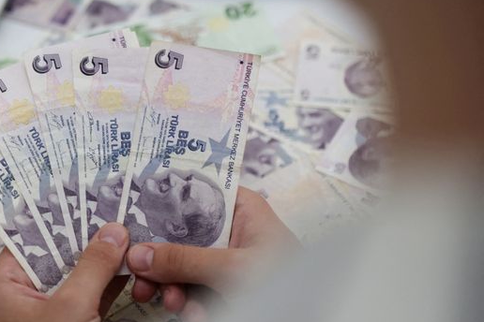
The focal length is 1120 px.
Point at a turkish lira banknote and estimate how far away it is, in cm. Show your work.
Pixel: (64, 115)
Edges: (66, 44), (77, 250)
Size in the image = sqrt((77 - 66)^2 + (250 - 44)^2) = 206 px
Physical size ≈ 11.9 cm
Depth = focal length * physical size / size in the image = 1120 * 11.9 / 206 = 64.7 cm
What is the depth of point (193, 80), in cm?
64.7
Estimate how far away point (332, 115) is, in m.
0.714
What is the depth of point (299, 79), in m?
0.732
